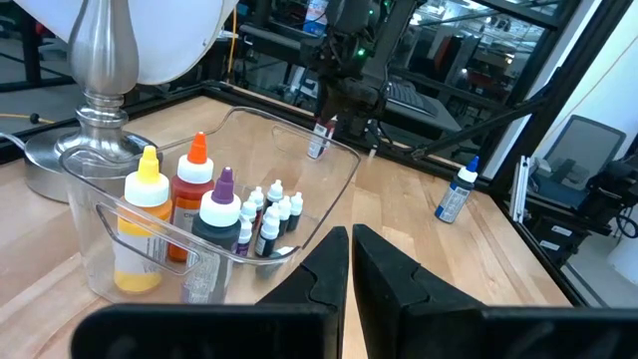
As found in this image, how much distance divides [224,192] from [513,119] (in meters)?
0.705

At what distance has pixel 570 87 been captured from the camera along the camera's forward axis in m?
0.653

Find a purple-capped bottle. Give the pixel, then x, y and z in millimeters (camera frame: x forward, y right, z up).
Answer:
(217,211), at (216, -70, -19)

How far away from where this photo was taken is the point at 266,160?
550 millimetres

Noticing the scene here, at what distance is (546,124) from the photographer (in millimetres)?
690

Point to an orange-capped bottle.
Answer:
(194, 192)

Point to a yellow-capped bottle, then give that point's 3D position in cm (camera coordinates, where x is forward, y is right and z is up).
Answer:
(141, 224), at (19.1, -10.8, -2.5)

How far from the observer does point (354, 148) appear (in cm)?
74.8

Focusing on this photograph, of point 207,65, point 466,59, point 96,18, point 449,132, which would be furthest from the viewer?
point 466,59

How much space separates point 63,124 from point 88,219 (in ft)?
0.942

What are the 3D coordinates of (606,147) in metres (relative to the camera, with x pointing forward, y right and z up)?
(1.768, 1.577, 0.201)

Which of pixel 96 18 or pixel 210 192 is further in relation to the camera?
pixel 96 18

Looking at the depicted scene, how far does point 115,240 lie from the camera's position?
8.07 inches

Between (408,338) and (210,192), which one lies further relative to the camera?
(210,192)

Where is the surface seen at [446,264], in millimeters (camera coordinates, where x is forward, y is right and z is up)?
(442, 171, -112)

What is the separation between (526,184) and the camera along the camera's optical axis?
0.711 m

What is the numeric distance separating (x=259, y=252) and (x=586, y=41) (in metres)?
0.734

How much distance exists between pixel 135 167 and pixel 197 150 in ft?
0.502

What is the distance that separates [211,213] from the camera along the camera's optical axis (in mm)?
216

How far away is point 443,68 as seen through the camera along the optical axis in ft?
8.453
